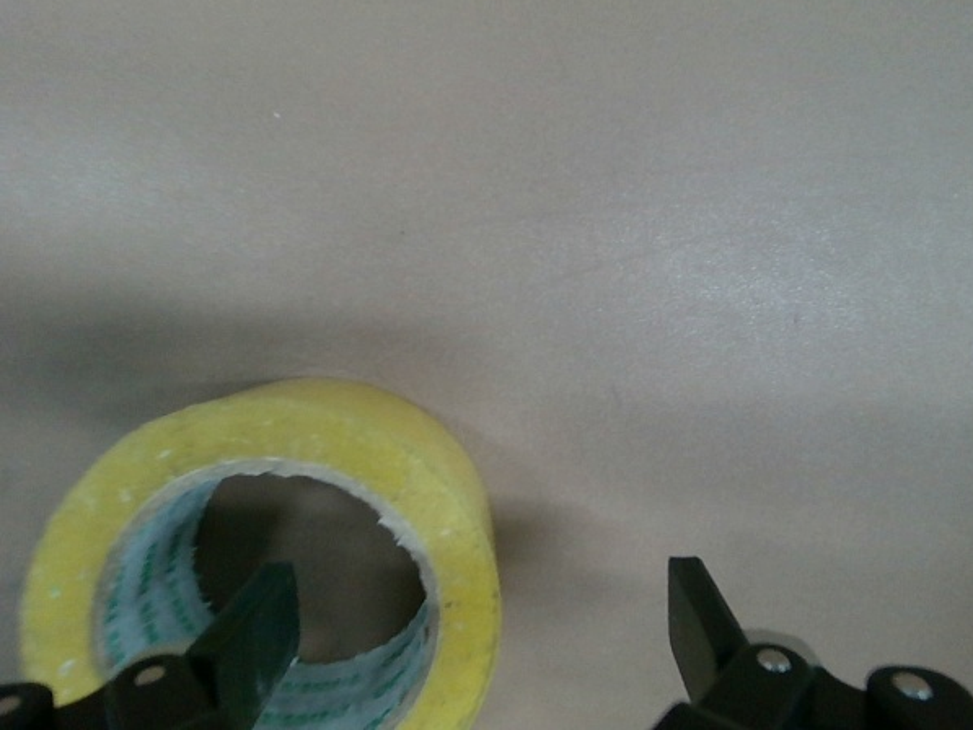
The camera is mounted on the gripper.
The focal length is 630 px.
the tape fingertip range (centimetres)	9
